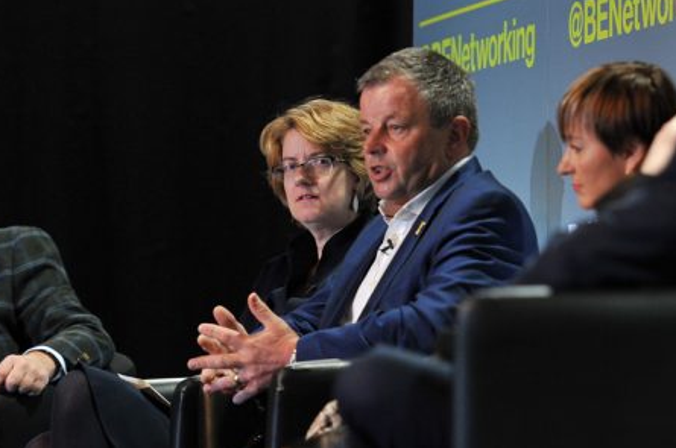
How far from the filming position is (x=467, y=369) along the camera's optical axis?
358 cm

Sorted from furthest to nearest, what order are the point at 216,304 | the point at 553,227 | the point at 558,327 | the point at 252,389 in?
the point at 216,304
the point at 553,227
the point at 252,389
the point at 558,327

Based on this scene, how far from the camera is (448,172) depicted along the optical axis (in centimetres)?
734

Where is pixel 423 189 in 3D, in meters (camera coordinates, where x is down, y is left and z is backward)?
(-0.08, -0.20, -7.35)

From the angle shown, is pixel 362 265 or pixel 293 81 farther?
pixel 293 81

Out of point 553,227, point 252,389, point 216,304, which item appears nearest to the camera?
point 252,389

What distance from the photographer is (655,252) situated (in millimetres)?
3621

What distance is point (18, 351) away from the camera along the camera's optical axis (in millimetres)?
8972

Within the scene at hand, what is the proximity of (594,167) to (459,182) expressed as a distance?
170 cm

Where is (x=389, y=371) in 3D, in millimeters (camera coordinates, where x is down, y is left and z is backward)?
(186, -65, -4008)

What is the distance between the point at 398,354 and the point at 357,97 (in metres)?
7.42

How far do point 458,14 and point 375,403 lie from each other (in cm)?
663

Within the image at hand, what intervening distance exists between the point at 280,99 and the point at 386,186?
13.8 ft

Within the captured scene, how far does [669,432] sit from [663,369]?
0.23 ft

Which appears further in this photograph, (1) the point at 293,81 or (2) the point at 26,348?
(1) the point at 293,81

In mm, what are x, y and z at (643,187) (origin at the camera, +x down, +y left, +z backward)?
(-43, -359, -3740)

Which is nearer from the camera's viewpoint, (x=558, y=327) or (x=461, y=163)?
(x=558, y=327)

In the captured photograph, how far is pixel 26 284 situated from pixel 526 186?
4.97 feet

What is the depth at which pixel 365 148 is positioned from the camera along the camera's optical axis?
292 inches

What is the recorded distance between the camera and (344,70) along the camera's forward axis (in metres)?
11.6

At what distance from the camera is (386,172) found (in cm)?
733

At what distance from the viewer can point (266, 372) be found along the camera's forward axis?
6.91 metres

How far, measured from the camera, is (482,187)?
6.99 metres
